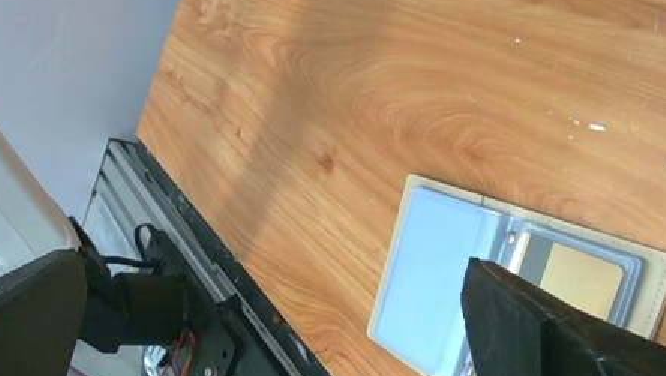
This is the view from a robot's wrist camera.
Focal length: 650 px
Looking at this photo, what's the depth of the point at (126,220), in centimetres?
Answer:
approx. 72.6 cm
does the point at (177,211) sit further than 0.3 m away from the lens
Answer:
yes
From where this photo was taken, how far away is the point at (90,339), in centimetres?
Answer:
approx. 49.7 cm
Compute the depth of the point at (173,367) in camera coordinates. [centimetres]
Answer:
approx. 57.4 cm
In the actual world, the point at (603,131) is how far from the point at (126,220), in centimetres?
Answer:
approx. 55.9 cm
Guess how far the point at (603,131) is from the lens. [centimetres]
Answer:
approx. 30.6 cm
